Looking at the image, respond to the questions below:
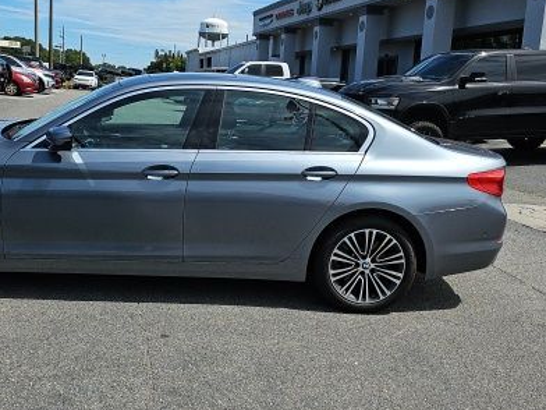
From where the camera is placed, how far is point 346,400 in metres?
3.67

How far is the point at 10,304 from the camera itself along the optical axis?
4.57 meters

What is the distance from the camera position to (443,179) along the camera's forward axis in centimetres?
498

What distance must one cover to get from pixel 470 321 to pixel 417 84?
24.8ft

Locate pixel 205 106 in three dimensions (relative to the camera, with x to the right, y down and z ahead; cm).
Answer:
(-46, -67, 484)

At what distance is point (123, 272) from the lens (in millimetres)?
4731

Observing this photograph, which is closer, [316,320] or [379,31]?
[316,320]

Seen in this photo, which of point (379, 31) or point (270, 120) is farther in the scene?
point (379, 31)

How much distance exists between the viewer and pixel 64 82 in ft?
178

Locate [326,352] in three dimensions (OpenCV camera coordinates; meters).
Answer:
(0.31, 0.87, 4.26)

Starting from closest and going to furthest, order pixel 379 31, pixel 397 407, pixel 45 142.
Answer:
pixel 397 407 → pixel 45 142 → pixel 379 31

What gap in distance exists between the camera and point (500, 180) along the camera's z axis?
5.14 m

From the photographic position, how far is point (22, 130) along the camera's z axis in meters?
4.80

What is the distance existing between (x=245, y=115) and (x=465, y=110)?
26.6ft

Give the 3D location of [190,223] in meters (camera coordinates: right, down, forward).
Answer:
(-0.55, 0.12, 4.67)

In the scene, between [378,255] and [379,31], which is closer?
[378,255]

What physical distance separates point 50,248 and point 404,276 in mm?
2389

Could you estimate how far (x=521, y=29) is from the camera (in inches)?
910

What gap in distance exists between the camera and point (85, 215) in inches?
180

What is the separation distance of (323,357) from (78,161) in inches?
78.4

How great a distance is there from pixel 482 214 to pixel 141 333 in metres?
2.46

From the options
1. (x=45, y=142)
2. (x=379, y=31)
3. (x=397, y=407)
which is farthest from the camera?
(x=379, y=31)

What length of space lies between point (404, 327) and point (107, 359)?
6.54ft
